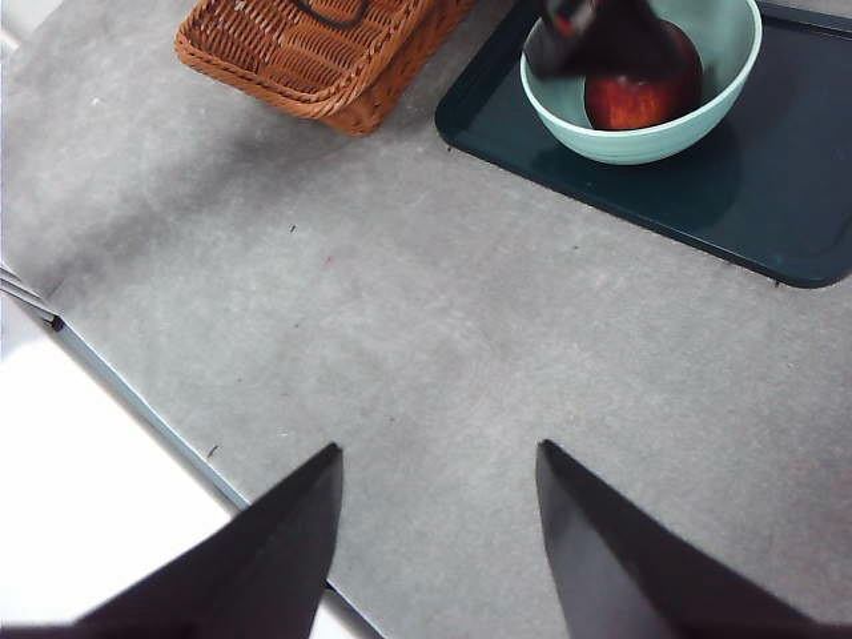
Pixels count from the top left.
The along-axis distance from the fingertips to the plum near column 626, row 96 works out to 0.231 m.
From the hand camera's perspective, the plum near column 626, row 96 is offset from the gripper centerline by 0.066 m up.
